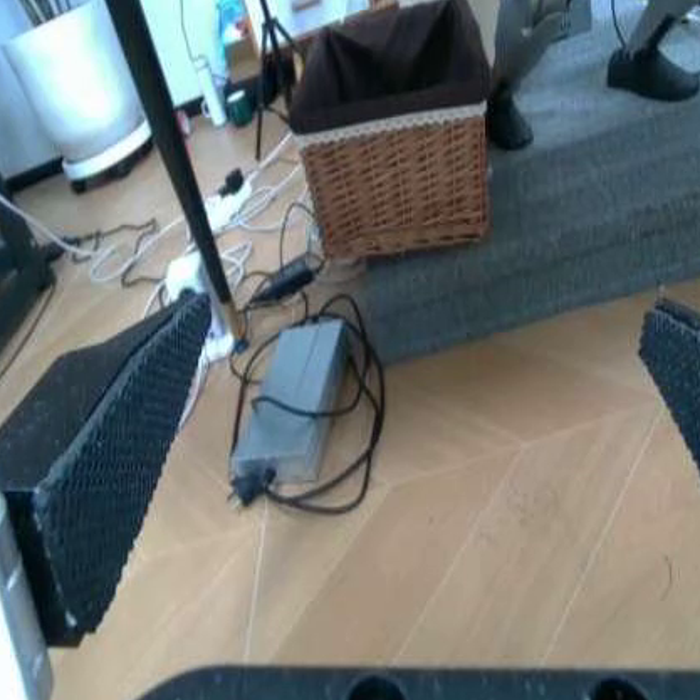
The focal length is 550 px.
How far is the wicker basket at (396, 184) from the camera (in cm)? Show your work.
Actual size ≈ 28.3 cm
Edge pixels: (313, 197), (486, 171)
Size in pixels = √((486 − 313)² + (197 − 171)²) = 175 px
Depth = focal length × actual size / size in pixels = 550 × 28.3 / 175 = 88.9 cm
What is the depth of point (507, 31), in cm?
101.4
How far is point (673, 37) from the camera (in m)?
1.18
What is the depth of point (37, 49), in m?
2.03
